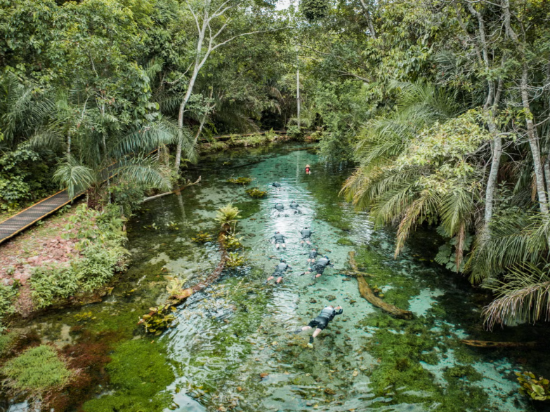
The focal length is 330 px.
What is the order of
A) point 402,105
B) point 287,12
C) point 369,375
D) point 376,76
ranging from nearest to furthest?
1. point 369,375
2. point 402,105
3. point 376,76
4. point 287,12

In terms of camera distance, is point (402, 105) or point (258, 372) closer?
point (258, 372)

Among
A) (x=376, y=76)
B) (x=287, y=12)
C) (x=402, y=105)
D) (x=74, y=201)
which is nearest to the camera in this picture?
(x=402, y=105)

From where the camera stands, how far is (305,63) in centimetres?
1698

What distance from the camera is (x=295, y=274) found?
278 inches

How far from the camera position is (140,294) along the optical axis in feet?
20.5

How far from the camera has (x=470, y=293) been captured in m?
6.47

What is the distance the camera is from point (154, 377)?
435cm

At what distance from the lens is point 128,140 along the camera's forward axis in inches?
351

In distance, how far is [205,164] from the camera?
1934 centimetres

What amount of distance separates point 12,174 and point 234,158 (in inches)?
541

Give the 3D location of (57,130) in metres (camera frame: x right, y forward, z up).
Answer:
(-6.00, 8.92, 2.07)

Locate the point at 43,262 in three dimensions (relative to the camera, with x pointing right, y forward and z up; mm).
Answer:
(-4526, 6313, -1097)

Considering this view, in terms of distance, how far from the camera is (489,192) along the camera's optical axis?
5.78m

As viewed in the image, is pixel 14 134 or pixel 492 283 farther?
pixel 14 134

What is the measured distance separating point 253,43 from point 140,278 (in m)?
14.4

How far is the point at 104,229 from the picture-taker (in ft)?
26.3

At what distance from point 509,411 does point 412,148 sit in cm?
407

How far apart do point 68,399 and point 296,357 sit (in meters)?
2.91

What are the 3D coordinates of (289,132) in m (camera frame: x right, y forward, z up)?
(1.21, 29.40, 6.51)

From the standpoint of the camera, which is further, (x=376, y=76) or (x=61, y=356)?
(x=376, y=76)

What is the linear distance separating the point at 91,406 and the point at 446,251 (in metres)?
7.25

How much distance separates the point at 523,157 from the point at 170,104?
1310 centimetres
